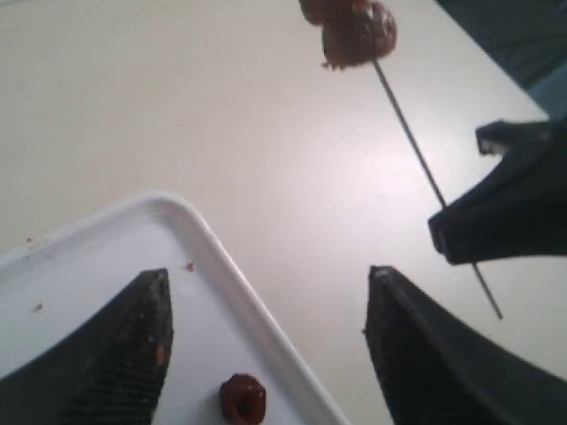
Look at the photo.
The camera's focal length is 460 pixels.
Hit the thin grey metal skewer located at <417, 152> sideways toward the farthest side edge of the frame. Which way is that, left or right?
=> Left.
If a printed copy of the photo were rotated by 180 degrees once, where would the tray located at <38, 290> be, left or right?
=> Right.
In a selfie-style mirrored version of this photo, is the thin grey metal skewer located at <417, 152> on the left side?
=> Yes.
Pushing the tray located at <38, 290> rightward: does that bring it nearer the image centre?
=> Yes.
